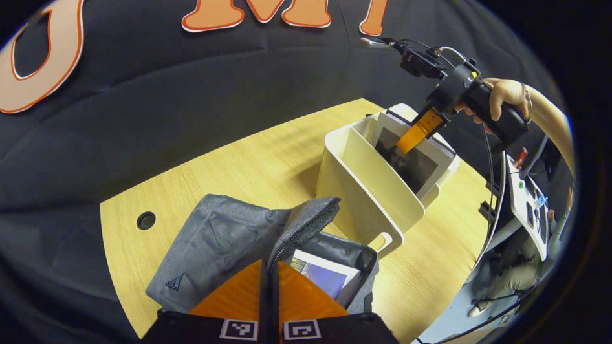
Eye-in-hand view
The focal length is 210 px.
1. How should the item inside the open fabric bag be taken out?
Hold the bag open and lift gently.
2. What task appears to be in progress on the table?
Two grippers appear to be transferring flat, book-like items between a white divided container and an open bag.
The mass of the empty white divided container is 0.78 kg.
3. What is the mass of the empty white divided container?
0.78 kg
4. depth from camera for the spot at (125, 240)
around 0.328 meters
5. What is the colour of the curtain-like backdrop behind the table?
The backdrop is black.
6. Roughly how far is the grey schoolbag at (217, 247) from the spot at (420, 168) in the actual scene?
around 0.428 meters
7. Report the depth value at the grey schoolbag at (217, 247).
around 0.342 meters
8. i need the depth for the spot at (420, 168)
around 0.359 meters
